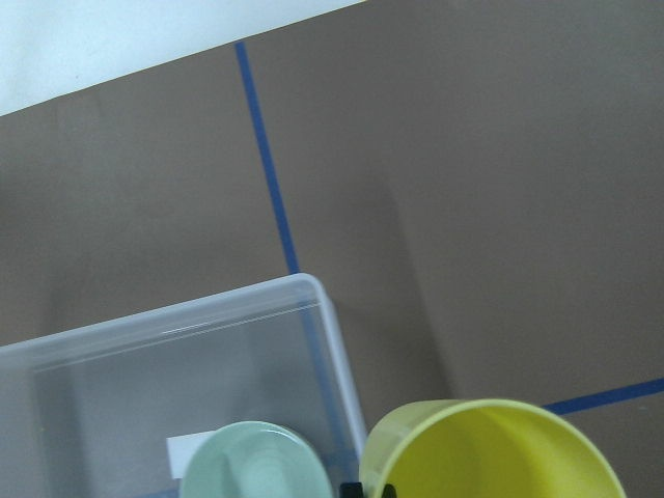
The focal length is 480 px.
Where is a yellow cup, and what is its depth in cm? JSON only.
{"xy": [482, 448], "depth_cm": 22.2}
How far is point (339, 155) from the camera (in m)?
0.448
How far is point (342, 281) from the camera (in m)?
0.429
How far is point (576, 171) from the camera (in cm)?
41.6
